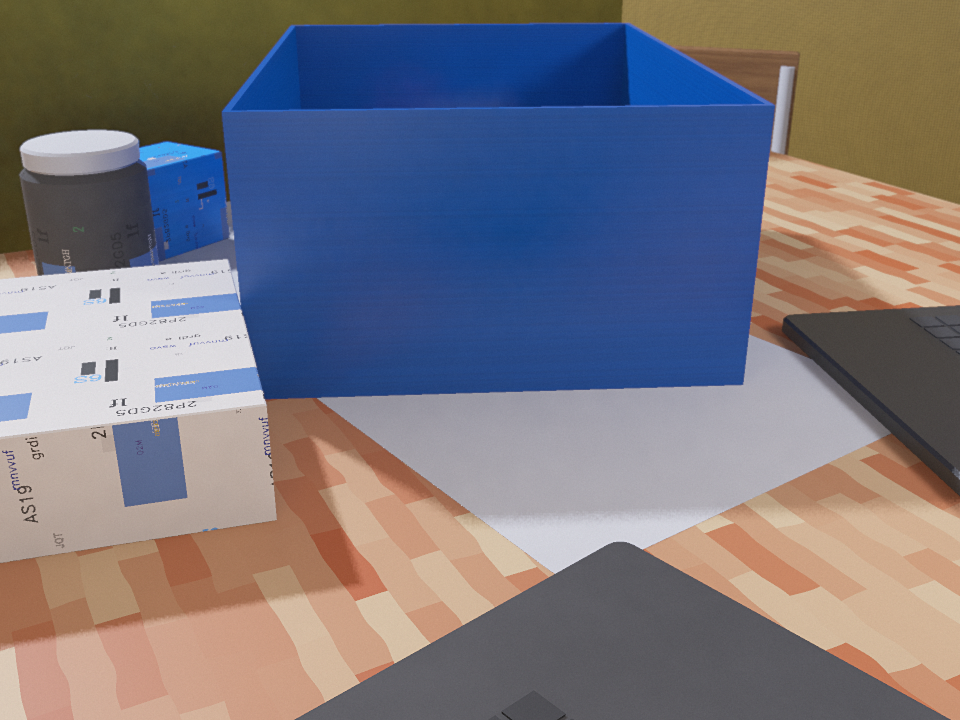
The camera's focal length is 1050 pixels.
- From this vantage point, how far off is point (926,136)? Answer in a sentence.
- The image puts point (926,136) at a depth of 3.620 meters.
- So which is further, point (235,226) or the jar at pixel (87,202)? Answer in a sentence.
- In terms of distance to the camera, between point (235,226) and the jar at pixel (87,202) the larger belongs to the jar at pixel (87,202).
- Is it more than 0.9 meters from the camera to point (515,607)?
- no
- Now determine: point (413,682) or point (113,593), which is farther from the camera? Answer in a sentence.
- Of the two, point (413,682) and point (113,593), the farther is point (113,593).
- In this photo, does point (857,436) lie less than 0.99 meters from the point the shot was taken from?
- yes
